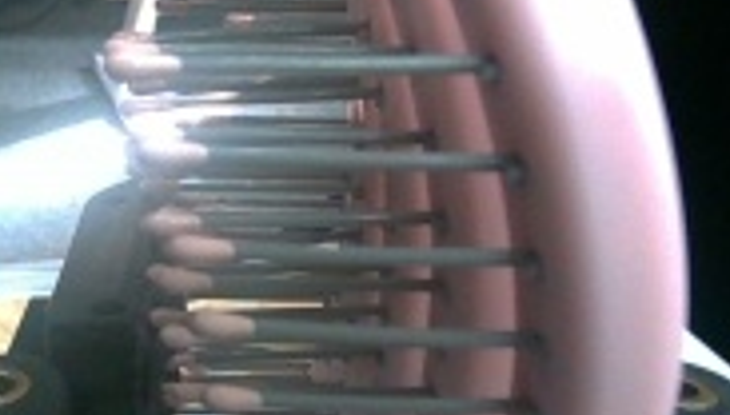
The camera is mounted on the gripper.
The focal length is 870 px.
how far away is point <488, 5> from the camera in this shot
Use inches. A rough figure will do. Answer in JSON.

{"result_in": 2}

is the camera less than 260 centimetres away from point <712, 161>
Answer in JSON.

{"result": true}

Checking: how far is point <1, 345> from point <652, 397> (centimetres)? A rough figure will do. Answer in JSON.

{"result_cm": 34}

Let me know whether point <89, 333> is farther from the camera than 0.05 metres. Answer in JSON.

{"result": true}

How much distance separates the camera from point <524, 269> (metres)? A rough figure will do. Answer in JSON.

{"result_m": 0.06}

